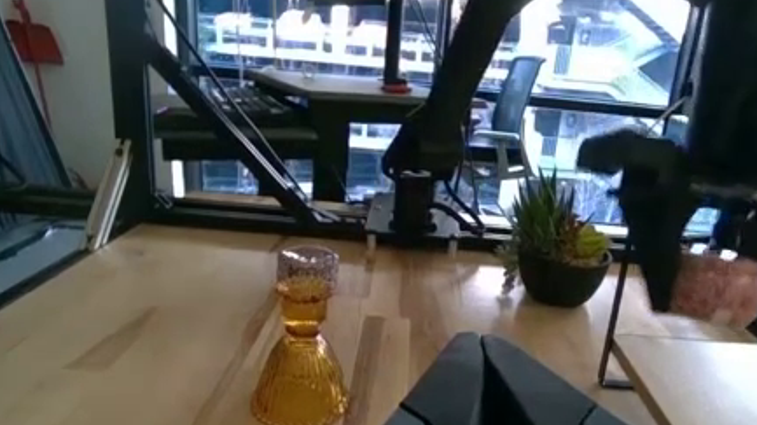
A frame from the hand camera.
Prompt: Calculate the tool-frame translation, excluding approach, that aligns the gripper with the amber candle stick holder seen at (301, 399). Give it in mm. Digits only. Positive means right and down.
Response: (-99, +168)

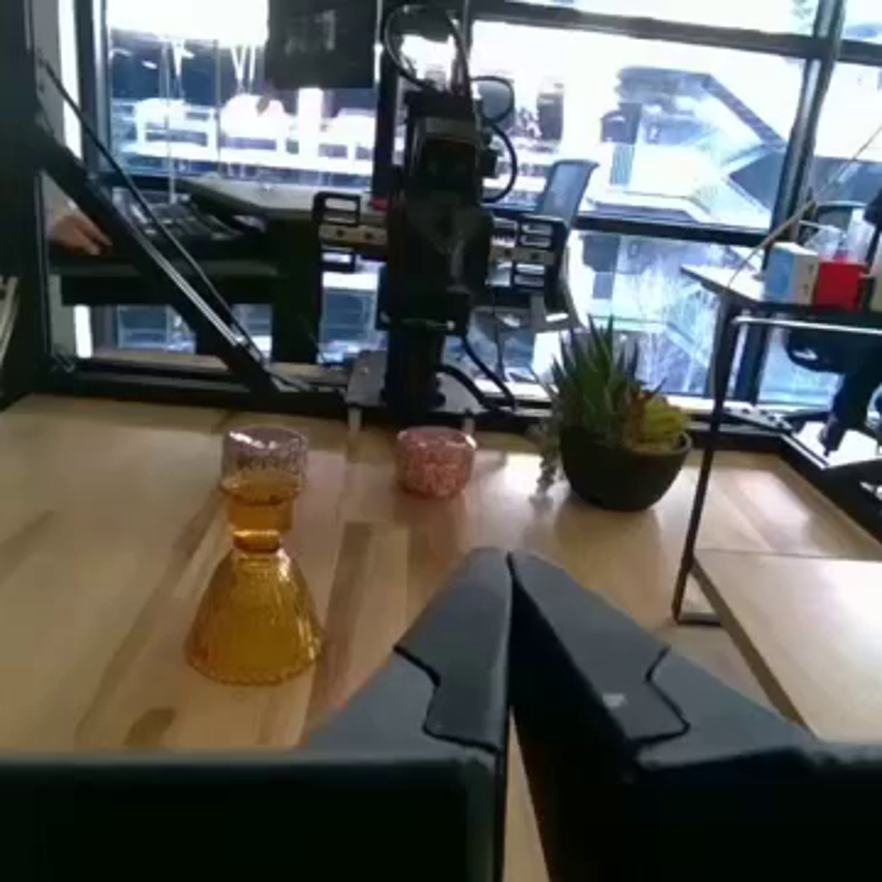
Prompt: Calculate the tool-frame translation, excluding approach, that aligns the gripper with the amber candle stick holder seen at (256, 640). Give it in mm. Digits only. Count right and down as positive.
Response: (-99, +169)

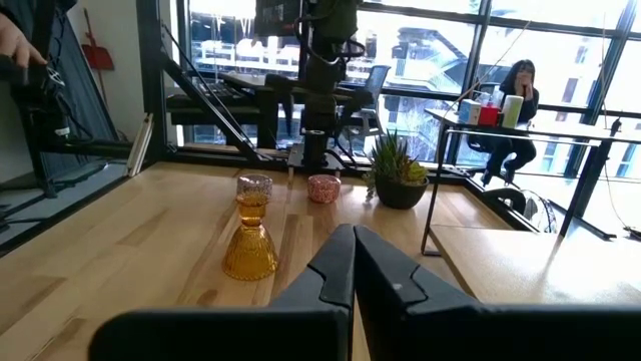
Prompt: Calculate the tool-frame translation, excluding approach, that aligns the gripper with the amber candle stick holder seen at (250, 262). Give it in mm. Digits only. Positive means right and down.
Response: (-99, +168)

